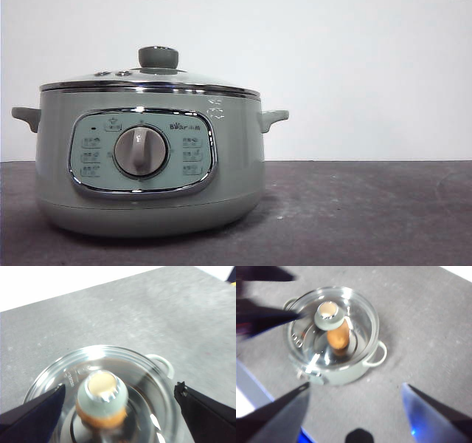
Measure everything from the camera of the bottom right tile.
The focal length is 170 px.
How far must the end effector move forward until its tips are level with the pot located at 346,373? Reply in plain English.
Answer: The fingertips would come level with the pot located at 346,373 after a forward move of 23.7 centimeters.
Need to know: does aligning with the potato located at 338,338 require a leftward move of the jaws?
Answer: yes
In the approach direction, what's the distance between the fingertips and the potato located at 338,338? Reply in plain English.
Answer: Projected onto the approach axis, the distance from the fingertips to the potato located at 338,338 comes to 31.2 centimeters.
How far to the left or right of where the gripper is pointing is the pot located at 346,373? Reply in plain English.
Answer: The arm's lateral step to align the jaws with the pot located at 346,373 is 2.4 centimeters left.
